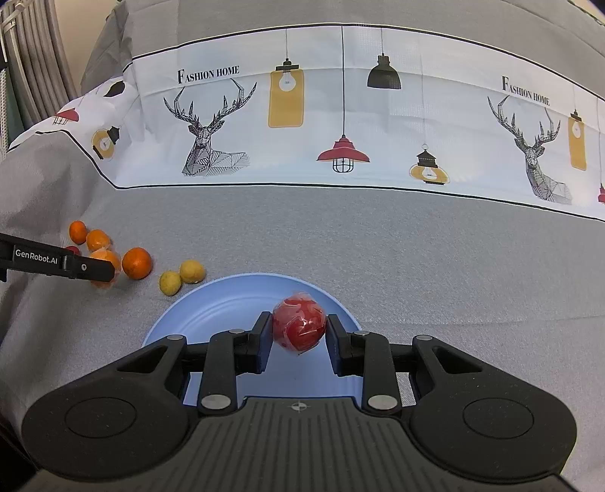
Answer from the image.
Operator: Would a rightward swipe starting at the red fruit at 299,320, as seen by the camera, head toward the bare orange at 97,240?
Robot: no
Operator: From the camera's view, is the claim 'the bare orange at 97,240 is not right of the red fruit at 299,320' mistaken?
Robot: no
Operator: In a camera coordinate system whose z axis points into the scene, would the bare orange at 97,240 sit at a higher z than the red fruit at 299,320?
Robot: yes
